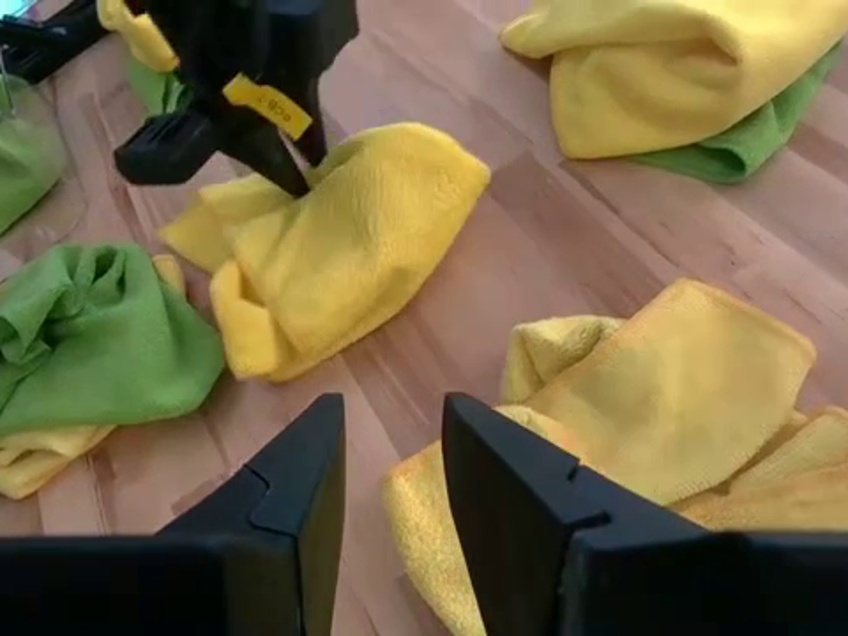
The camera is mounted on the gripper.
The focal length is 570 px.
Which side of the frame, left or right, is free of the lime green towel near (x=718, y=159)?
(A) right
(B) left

(B) left

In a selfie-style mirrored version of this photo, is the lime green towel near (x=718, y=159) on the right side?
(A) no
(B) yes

(A) no

